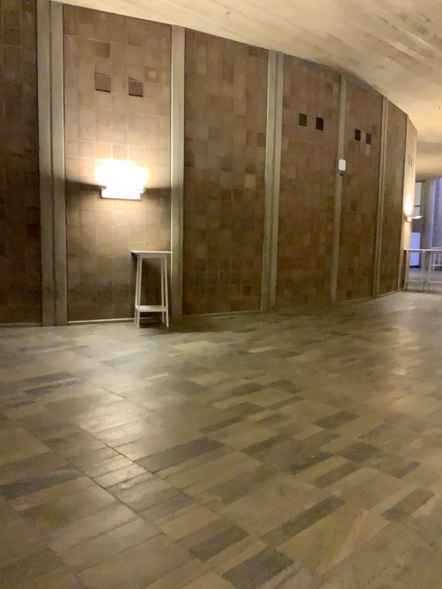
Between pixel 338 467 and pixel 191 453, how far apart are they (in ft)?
3.05

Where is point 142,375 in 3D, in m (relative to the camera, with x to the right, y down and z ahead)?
(-0.77, 0.86, 4.86)

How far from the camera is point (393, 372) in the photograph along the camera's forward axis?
196 inches

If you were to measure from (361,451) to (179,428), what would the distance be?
4.21 ft

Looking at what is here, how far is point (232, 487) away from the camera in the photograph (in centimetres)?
274

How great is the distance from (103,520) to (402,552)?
1413 mm

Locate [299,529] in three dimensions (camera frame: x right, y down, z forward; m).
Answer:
(0.38, 1.16, 2.37)

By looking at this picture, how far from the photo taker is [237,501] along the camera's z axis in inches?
102

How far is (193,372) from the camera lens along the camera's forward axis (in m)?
4.97

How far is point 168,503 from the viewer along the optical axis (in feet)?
8.43

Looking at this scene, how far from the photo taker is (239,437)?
3451mm

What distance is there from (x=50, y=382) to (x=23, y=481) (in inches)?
73.4

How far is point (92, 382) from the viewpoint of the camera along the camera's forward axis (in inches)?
181

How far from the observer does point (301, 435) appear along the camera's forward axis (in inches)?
138

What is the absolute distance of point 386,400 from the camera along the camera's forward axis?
4.22 m

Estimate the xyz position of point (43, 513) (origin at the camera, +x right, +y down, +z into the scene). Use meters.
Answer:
(-0.89, 1.13, 2.47)
